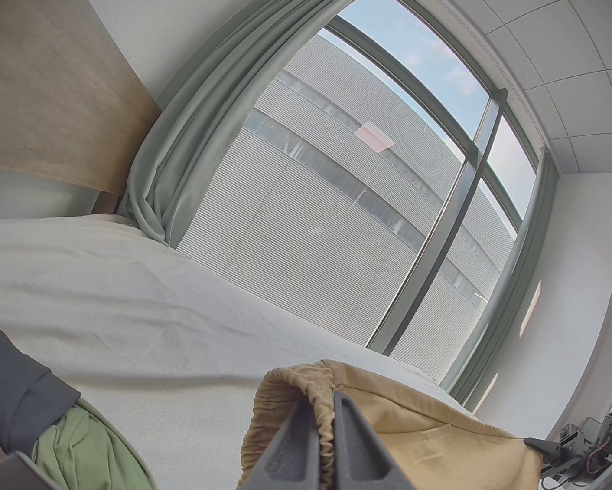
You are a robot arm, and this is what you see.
### Who is nearer to the camera, the surface at (216, 127) or the surface at (193, 377)?
surface at (193, 377)

### From the camera, how far is the surface at (255, 309) in centimetres? Digits only.
80.1

### Estimate depth: the surface at (483, 298). [centimetres] Digits only.
147.2

